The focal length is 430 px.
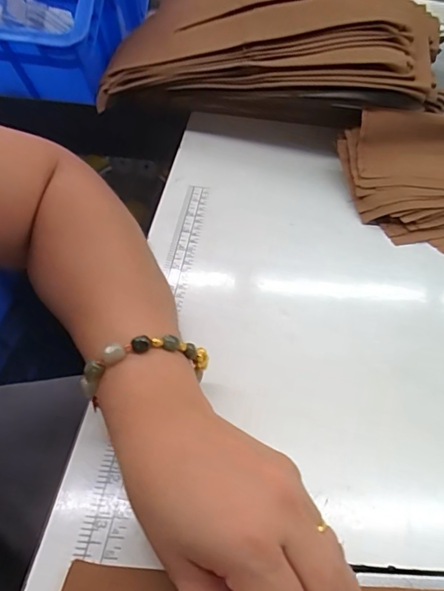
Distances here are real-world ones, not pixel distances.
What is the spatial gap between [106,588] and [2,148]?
0.870 ft

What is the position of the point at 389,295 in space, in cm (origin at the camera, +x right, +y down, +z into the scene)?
(18.8, 0.2, 45.5)

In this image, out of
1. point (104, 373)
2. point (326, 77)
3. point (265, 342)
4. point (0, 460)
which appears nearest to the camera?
point (104, 373)

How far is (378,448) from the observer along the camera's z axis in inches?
20.39

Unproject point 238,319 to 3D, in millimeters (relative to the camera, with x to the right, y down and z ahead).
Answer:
(26, 35, 558)

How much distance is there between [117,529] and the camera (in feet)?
0.78

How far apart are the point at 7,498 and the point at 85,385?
191 millimetres

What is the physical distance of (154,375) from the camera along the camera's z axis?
0.791ft

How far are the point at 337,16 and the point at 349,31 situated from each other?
0.100 ft

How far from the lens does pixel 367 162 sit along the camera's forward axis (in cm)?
45.8

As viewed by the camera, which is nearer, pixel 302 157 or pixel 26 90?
pixel 302 157

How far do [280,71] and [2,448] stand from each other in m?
0.47

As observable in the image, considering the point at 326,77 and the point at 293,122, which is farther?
the point at 293,122

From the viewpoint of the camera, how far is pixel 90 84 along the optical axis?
1.928ft

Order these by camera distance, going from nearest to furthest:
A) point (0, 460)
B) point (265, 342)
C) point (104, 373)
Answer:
point (104, 373) < point (0, 460) < point (265, 342)

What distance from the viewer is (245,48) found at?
0.50 m

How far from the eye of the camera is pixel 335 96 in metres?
0.52

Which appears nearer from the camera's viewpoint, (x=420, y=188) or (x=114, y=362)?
(x=114, y=362)

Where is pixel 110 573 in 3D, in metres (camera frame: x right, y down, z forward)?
(-0.053, 0.139, 0.214)

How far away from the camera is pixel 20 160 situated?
304mm

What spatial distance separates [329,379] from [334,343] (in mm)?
49

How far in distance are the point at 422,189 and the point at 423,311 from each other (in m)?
0.13

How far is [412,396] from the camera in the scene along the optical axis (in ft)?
1.60
